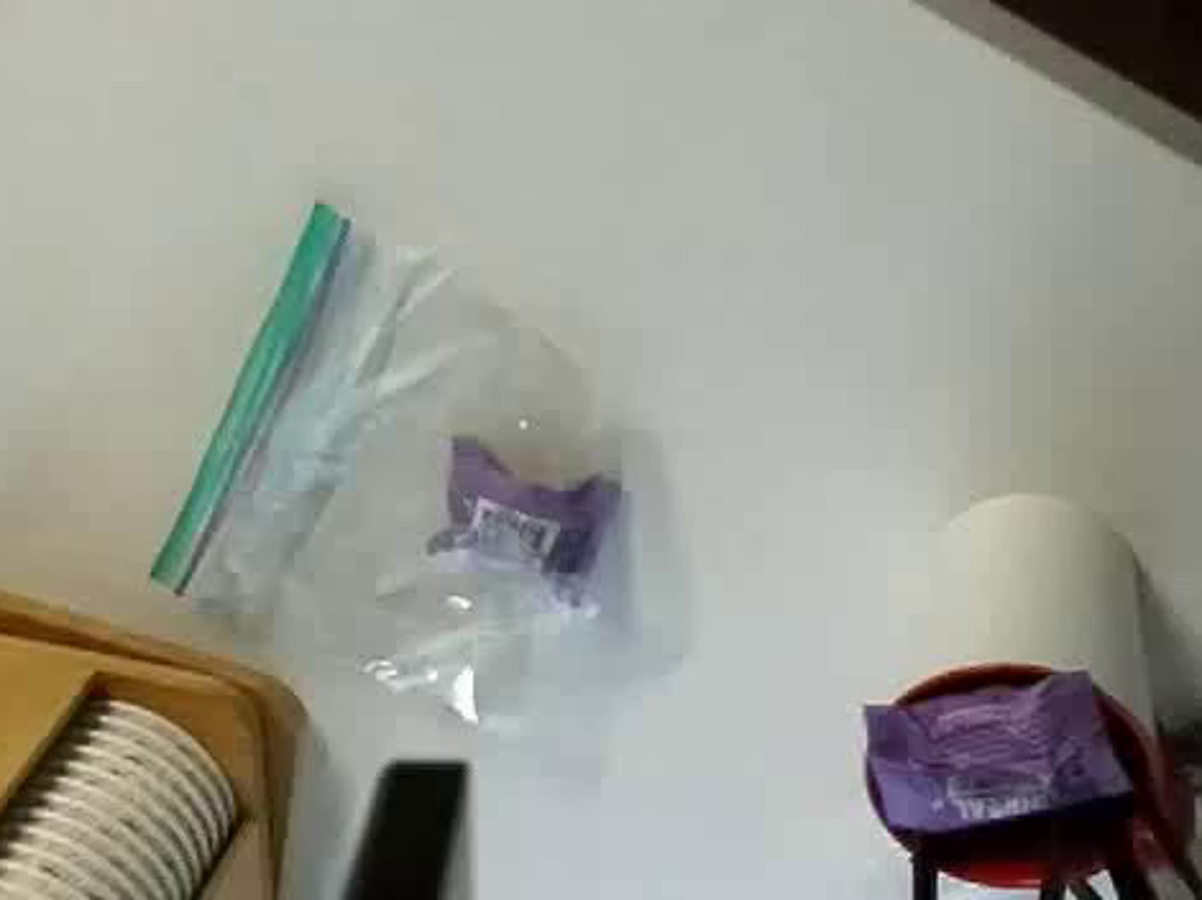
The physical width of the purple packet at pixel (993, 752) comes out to 41 millimetres.
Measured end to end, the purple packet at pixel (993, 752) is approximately 70 millimetres.
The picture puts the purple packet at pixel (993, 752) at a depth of 548 millimetres.
